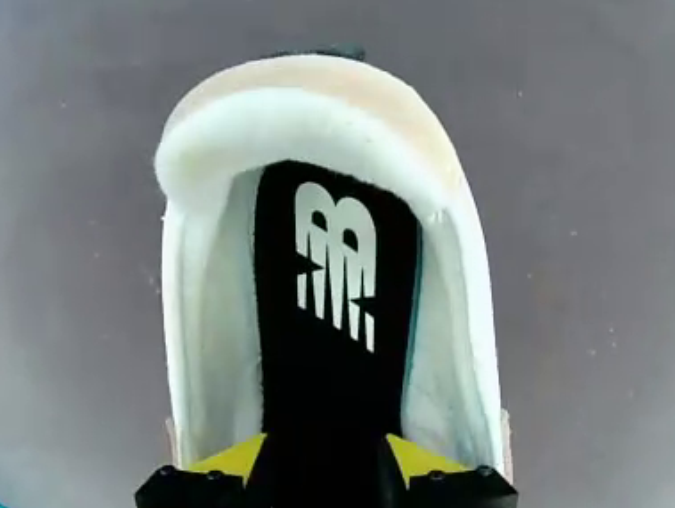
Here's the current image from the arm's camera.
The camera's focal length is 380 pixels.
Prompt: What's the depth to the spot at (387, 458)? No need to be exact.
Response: about 9 centimetres

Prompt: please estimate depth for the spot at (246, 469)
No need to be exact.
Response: about 8 centimetres

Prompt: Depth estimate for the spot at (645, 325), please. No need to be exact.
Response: about 17 centimetres

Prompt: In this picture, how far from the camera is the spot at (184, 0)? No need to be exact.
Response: about 15 centimetres

